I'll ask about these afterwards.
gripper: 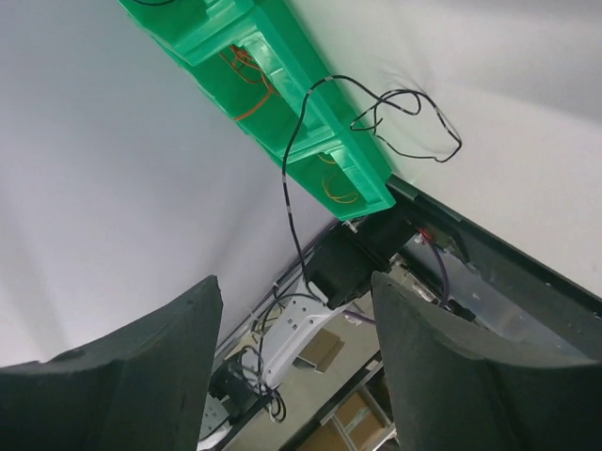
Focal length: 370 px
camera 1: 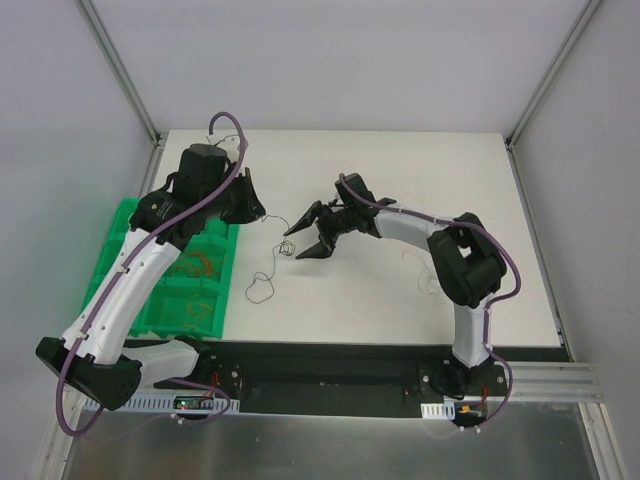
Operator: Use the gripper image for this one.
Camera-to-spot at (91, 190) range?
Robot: Approximately 585 mm.
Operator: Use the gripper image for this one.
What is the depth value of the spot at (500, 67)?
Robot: Looks like 146 mm.
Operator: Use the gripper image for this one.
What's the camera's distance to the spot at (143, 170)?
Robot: It's roughly 607 mm from the lens.
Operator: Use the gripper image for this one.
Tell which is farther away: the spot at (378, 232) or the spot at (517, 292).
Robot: I'd go with the spot at (378, 232).
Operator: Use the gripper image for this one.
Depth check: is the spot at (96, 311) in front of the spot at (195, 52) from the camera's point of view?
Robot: no
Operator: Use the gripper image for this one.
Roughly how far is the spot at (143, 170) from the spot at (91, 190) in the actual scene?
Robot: Just about 85 mm.
